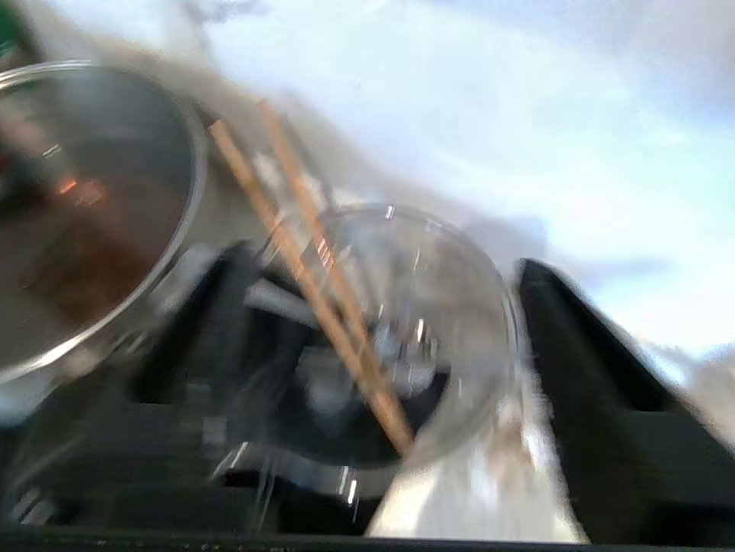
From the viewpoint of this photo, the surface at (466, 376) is 34 centimeters away.
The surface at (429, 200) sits 36 centimeters from the camera.
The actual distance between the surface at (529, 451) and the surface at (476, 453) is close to 3 centimeters.
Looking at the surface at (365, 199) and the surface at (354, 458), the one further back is the surface at (365, 199).
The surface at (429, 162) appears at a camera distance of 33 centimeters.
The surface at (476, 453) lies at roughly 33 centimeters from the camera.
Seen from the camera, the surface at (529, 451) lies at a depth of 33 centimeters.
